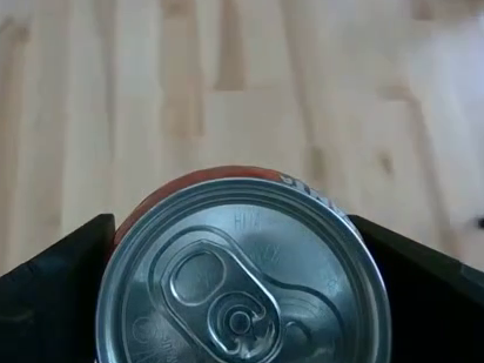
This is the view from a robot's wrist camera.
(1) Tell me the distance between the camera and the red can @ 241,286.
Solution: 7.4 cm.
